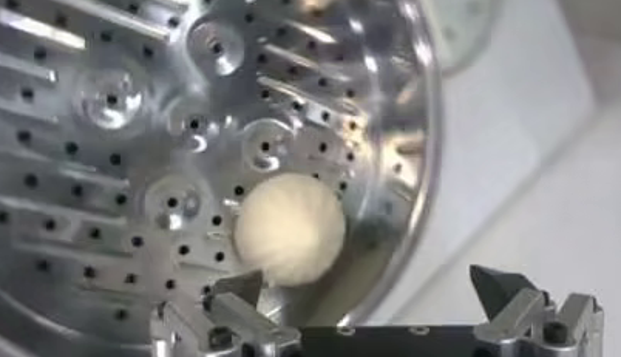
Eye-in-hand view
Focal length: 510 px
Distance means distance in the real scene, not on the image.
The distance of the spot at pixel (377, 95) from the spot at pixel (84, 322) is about 0.246 metres.
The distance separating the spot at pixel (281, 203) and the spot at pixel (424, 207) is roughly 0.093 metres.
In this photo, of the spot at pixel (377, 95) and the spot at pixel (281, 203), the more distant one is the spot at pixel (377, 95).
